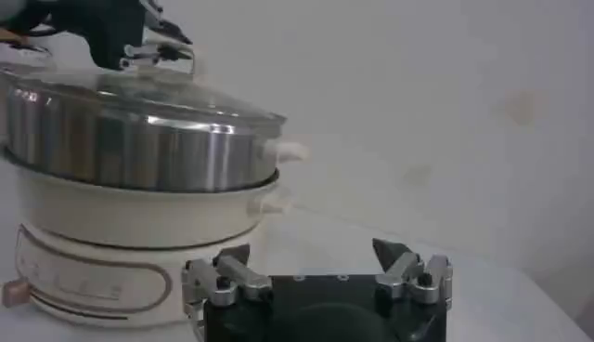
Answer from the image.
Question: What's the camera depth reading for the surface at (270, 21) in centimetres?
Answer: 68.1

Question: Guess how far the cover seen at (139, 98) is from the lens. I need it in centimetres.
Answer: 23.7

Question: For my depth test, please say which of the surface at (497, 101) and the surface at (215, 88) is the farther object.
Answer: surface at (215, 88)

